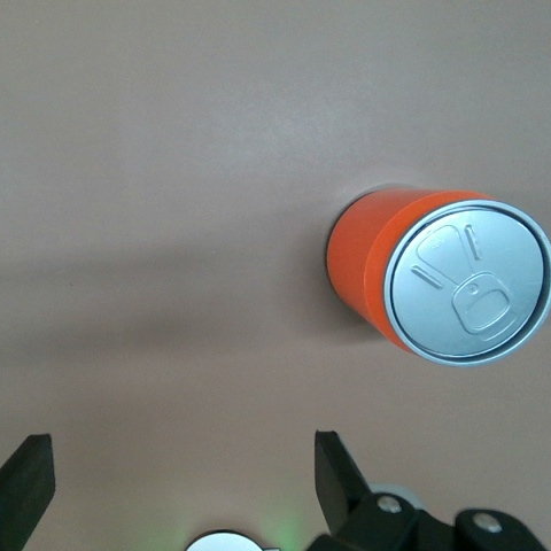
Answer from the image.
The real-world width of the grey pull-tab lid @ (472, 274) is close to 163 mm.
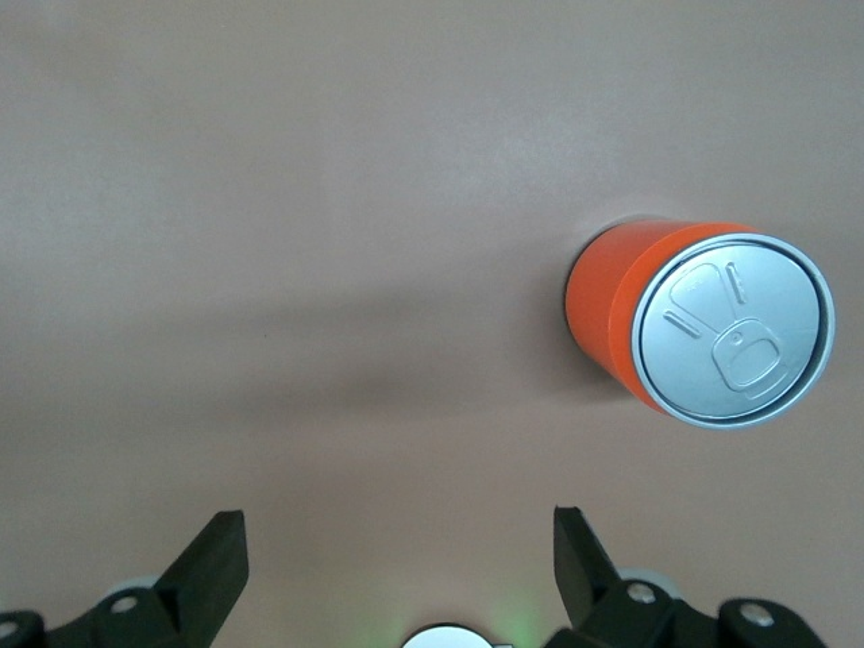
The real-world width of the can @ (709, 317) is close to 165 mm.
